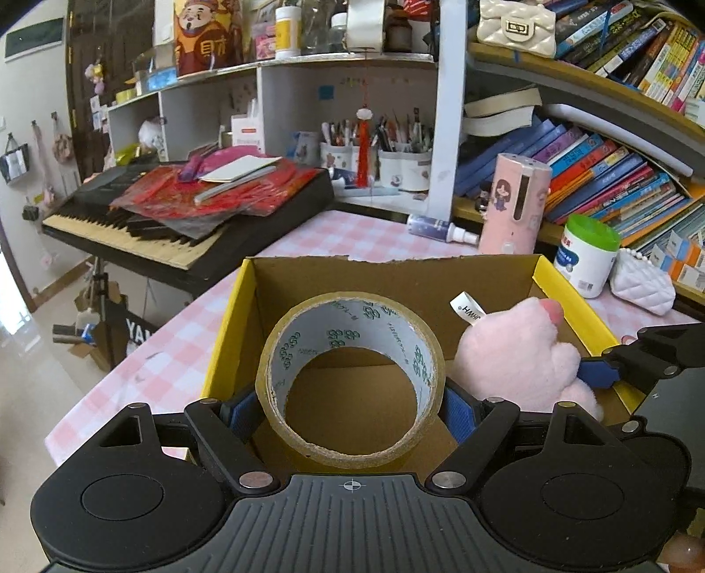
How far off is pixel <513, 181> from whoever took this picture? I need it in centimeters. 37.3 cm
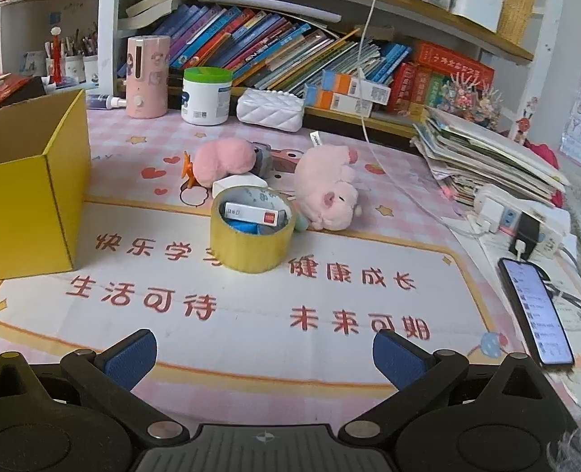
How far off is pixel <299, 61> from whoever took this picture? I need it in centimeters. 66.3 cm
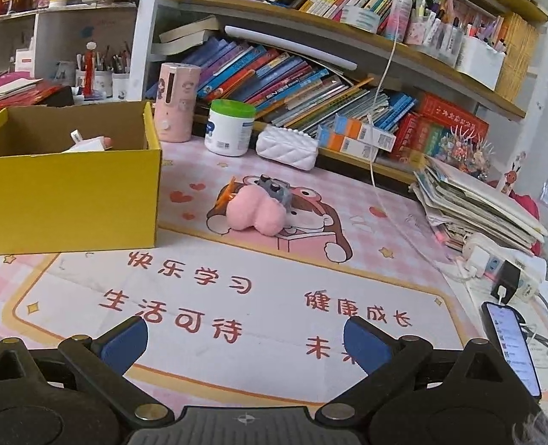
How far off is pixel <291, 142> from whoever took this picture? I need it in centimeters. 62.4 cm
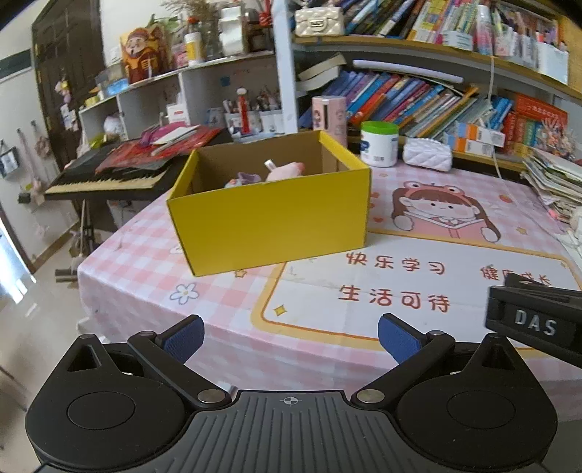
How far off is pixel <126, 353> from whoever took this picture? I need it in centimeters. 7.9 cm
